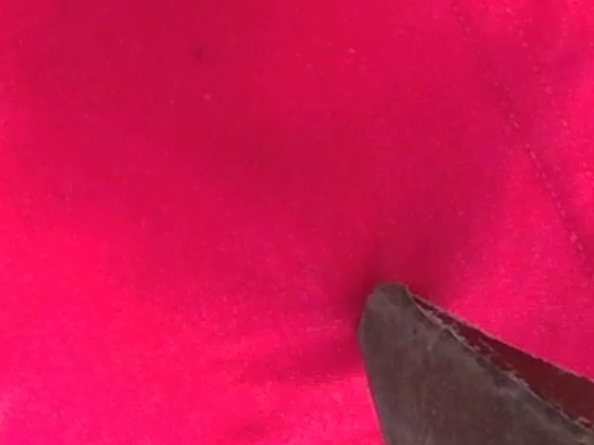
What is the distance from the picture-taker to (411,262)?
0.15 m

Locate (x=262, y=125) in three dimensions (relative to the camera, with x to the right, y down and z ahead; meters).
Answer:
(-0.007, -0.017, 0.144)

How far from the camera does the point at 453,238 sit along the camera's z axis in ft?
0.50

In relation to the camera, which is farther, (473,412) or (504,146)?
(504,146)

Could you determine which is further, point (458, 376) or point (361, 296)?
point (361, 296)

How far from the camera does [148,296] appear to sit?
0.507ft

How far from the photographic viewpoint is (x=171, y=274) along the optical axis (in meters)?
0.15

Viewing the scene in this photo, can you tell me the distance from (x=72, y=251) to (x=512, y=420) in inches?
3.50

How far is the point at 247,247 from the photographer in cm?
15.2

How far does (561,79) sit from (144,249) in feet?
0.26

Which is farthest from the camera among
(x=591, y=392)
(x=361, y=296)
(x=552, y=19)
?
(x=361, y=296)

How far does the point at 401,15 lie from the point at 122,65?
1.90 inches

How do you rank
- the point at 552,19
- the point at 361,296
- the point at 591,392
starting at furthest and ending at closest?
the point at 361,296, the point at 552,19, the point at 591,392

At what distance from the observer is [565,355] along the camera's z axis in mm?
159

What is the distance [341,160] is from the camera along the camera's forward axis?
0.480ft

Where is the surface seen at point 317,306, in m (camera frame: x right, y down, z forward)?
(0.003, 0.016, 0.156)

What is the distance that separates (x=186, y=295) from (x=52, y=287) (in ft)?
0.09

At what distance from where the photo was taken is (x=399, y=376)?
0.14 meters

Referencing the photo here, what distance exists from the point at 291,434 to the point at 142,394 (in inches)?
1.25

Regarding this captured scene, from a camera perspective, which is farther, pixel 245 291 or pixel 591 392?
pixel 245 291

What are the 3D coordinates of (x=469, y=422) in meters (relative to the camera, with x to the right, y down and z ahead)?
(0.021, 0.026, 0.109)

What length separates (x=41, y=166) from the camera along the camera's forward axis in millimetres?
147

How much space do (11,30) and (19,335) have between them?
0.206 ft
